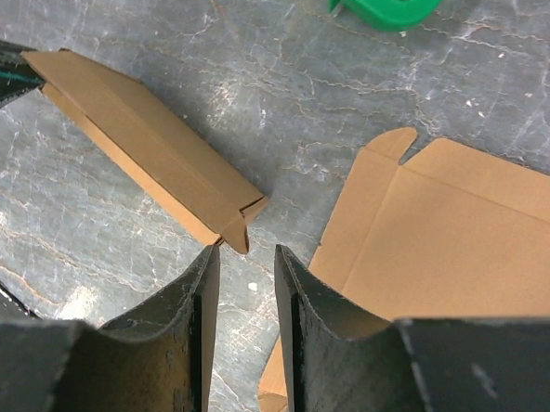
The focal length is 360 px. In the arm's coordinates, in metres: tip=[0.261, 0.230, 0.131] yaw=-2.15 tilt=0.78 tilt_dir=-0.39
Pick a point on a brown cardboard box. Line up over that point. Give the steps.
Brown cardboard box: pixel (175, 166)
Spot straight below the gripper: (275, 215)
Gap right in the picture ≈ -0.042 m
Gap up in the picture ≈ 0.036 m
Picture right, in the arm's axes = (cos(yaw), sin(yaw)) = (cos(-2.15), sin(-2.15)) = (-0.547, -0.837)
Picture up, in the arm's axes = (-sin(yaw), cos(yaw)) = (0.837, -0.547)
Move = gap right × picture right + gap up × picture up = -0.042 × (-0.547, -0.837) + 0.036 × (0.837, -0.547) = (0.053, 0.015) m
New position = tip + move = (0.261, 0.230) + (0.053, 0.015) = (0.314, 0.245) m
Distance to move = √(0.053² + 0.015²) = 0.055 m
Lined up before the move (within 0.02 m)? 0.055 ≥ 0.02, so no
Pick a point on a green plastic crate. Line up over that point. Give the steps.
Green plastic crate: pixel (392, 8)
Spot straight below the gripper: (275, 215)
Gap right in the picture ≈ 0.064 m
Gap up in the picture ≈ 0.112 m
Picture right, in the arm's axes = (cos(yaw), sin(yaw)) = (cos(-2.15), sin(-2.15)) = (-0.547, -0.837)
Picture up, in the arm's axes = (-sin(yaw), cos(yaw)) = (0.837, -0.547)
Move = gap right × picture right + gap up × picture up = 0.064 × (-0.547, -0.837) + 0.112 × (0.837, -0.547) = (0.059, -0.115) m
New position = tip + move = (0.261, 0.230) + (0.059, -0.115) = (0.320, 0.115) m
Distance to move = √(0.059² + (-0.115)²) = 0.129 m
Lined up before the move (within 0.02 m)? 0.129 ≥ 0.02, so no
